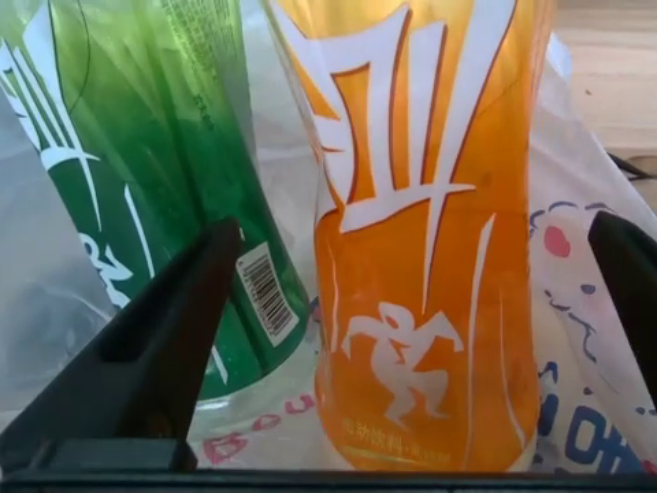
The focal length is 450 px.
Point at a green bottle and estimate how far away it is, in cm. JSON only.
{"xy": [121, 73], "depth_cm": 10.6}
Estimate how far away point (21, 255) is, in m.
0.193
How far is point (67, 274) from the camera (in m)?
0.202
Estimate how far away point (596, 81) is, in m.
0.359
